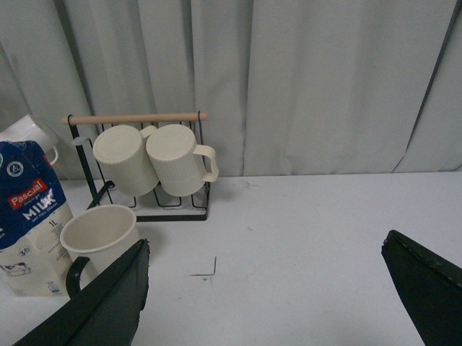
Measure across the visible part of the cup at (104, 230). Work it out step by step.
Actual span ~ 9.2 cm
Endpoints: (71, 257), (131, 210)
Span in the image = sqrt((131 - 71)**2 + (257 - 210)**2) = 76 px
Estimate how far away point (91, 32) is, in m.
0.465
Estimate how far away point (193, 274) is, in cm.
41.1
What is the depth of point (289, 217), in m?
0.515
